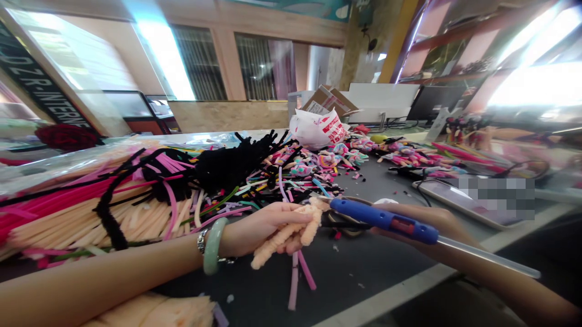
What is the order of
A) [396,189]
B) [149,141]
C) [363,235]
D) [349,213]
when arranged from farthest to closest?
[149,141] → [396,189] → [363,235] → [349,213]

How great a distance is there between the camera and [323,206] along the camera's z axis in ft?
0.676

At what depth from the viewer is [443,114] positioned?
2.365 ft

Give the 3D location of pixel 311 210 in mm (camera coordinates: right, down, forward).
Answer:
(26, 87, 204)

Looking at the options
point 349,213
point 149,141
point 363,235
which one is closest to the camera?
point 349,213

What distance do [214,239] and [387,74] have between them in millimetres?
2533

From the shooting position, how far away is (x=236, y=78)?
1.849m

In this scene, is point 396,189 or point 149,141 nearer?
point 396,189

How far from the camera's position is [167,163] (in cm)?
37.9

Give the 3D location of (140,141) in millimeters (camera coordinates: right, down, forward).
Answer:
(-529, -105, 489)

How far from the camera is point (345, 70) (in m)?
2.110

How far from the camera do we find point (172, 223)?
0.238 metres

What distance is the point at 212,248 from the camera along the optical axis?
0.148 meters

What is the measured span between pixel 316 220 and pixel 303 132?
404 mm

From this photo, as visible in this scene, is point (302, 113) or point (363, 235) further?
point (302, 113)

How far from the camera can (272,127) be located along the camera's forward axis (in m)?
2.425

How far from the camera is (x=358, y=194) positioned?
1.126 feet

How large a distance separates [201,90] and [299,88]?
2.482m

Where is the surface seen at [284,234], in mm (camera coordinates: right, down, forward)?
(-11, 116, 178)

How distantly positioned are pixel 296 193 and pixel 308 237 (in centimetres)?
16.9

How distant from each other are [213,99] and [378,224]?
2695mm

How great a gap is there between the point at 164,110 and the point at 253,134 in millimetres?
3179

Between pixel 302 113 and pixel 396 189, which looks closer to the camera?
pixel 396 189
